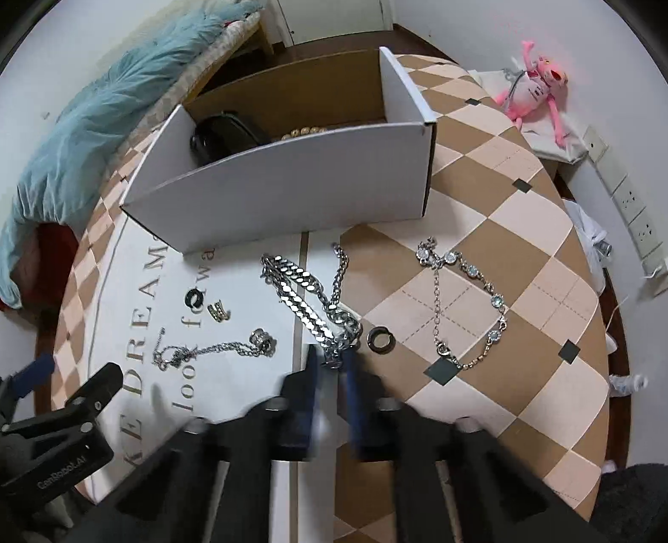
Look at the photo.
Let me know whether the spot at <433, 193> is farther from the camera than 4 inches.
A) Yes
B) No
A) Yes
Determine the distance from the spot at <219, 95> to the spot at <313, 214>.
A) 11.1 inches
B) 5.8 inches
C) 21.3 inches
B) 5.8 inches
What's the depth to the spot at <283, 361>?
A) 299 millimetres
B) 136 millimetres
B) 136 millimetres
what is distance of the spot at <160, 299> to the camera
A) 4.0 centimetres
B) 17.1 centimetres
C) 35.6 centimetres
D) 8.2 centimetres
B) 17.1 centimetres
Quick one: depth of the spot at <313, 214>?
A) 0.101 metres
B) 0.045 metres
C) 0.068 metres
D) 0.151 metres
D) 0.151 metres
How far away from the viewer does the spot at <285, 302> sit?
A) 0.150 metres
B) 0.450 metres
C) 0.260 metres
A) 0.150 metres
